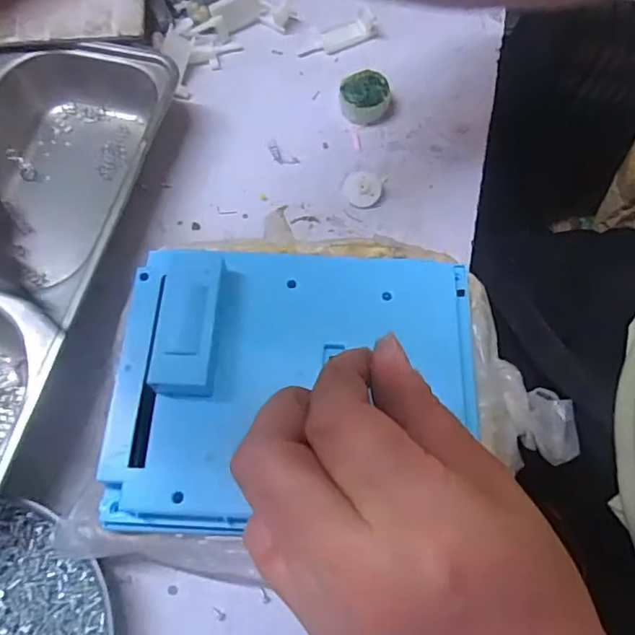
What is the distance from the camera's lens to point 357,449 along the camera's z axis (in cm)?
14.5

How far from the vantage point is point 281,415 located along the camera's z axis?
0.16 meters

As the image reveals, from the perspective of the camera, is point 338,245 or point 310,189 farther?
point 310,189

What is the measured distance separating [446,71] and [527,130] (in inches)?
28.18

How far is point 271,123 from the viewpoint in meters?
0.36

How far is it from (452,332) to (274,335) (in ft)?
0.28

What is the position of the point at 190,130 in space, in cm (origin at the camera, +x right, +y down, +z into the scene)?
(-8.5, -12.5, 36.3)

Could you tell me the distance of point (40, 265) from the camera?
12.46 inches

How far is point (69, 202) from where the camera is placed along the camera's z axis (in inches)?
13.15

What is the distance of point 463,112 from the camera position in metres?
0.37

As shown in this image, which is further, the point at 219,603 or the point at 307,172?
the point at 307,172

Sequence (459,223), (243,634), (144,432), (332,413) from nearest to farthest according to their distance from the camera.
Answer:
(332,413), (144,432), (243,634), (459,223)

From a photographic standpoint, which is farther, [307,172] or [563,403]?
[307,172]

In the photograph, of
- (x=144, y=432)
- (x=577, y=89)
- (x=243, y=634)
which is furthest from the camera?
(x=577, y=89)

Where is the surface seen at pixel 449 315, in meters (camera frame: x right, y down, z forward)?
(0.062, -0.001, 0.257)

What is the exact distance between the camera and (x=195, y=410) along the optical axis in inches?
8.96

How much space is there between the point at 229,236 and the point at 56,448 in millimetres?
152

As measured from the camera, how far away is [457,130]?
362 mm

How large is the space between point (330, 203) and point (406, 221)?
0.05 metres

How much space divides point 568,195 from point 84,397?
1.03m

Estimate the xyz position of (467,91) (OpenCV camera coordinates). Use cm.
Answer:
(10.6, -15.9, 38.0)

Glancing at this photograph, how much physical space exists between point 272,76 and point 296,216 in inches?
4.46

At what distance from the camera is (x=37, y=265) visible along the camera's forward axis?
31.6cm
